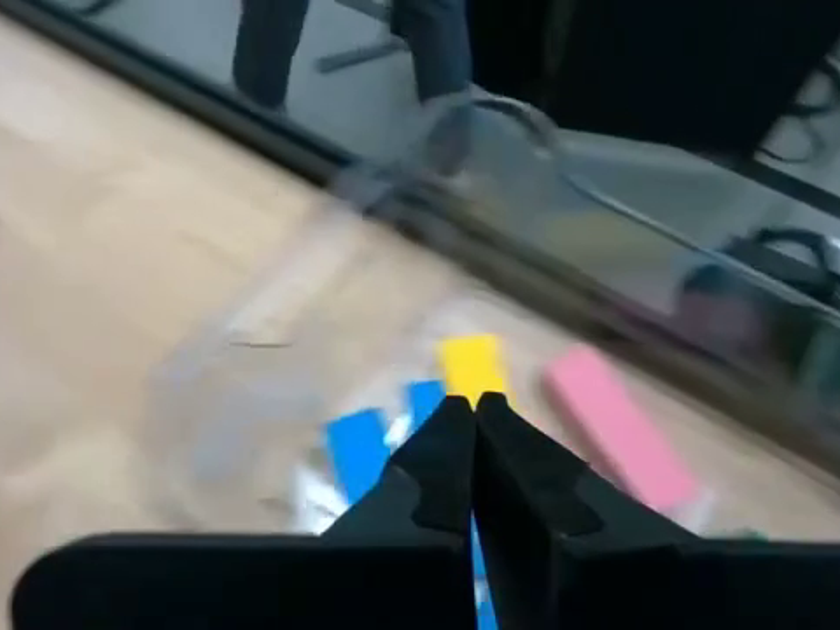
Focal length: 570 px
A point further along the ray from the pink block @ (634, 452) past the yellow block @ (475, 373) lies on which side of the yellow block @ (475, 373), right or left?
Left.
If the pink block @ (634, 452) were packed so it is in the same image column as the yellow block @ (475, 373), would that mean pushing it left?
Yes.
